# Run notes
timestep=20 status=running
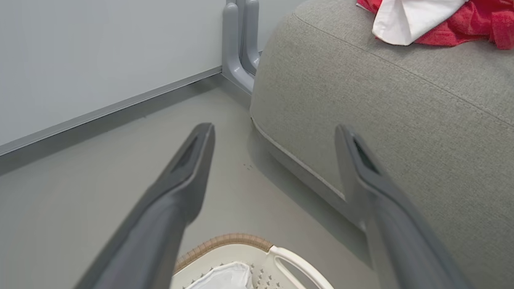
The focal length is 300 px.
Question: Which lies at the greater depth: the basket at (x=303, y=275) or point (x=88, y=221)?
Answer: point (x=88, y=221)

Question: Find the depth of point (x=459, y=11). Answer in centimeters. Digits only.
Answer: 32.9

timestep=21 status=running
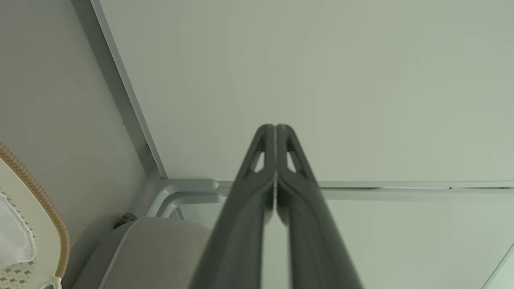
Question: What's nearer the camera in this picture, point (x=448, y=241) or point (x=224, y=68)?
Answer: point (x=224, y=68)

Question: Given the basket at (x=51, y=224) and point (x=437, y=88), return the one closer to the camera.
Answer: basket at (x=51, y=224)

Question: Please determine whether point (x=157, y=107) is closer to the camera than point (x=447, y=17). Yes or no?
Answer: No.

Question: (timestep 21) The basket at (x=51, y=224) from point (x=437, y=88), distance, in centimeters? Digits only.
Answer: 76.7

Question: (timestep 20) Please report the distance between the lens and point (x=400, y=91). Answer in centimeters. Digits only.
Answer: 34.4

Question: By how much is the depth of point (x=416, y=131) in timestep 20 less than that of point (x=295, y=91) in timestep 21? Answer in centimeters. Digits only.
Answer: 36.2

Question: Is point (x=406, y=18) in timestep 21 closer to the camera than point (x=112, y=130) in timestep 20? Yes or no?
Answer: Yes.

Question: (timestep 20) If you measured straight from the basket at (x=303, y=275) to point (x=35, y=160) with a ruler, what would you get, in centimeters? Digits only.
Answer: 54.5

